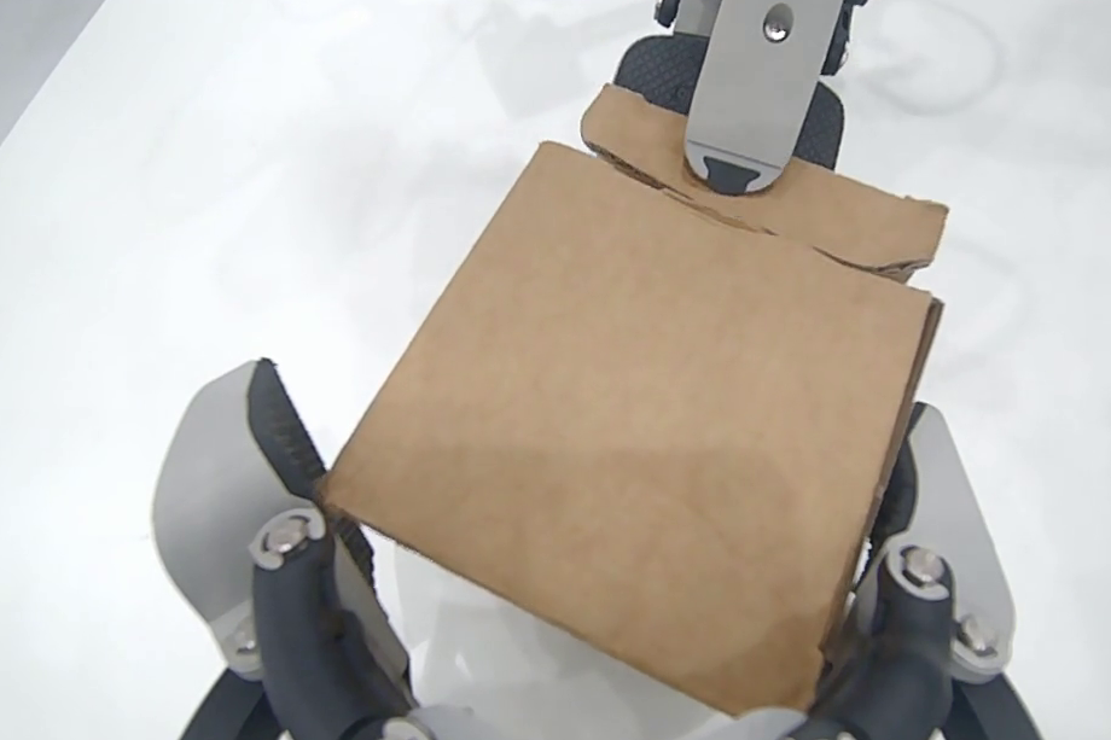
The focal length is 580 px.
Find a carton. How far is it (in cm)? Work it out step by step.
Location: (663, 362)
Endpoints: (556, 624), (715, 194)
Size in the image = √((715 − 556)² + (624 − 194)²) = 458 px
True size ≈ 8.9 cm
Distance = focal length × true size / size in the image = 580 × 8.9 / 458 = 11.3 cm
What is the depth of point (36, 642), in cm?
15.0
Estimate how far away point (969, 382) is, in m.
0.18
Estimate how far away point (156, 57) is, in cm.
23.4
